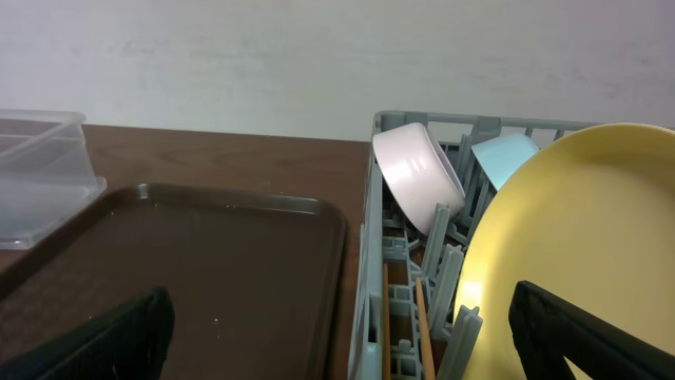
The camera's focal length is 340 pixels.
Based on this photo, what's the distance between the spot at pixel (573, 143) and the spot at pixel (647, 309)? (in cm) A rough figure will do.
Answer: 9
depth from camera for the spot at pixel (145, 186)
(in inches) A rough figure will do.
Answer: 17
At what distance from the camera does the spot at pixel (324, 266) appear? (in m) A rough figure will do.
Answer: 0.34
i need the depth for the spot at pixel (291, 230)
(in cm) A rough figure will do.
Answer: 39
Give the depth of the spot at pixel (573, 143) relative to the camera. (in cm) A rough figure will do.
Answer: 20
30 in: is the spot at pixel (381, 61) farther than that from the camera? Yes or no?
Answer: No.
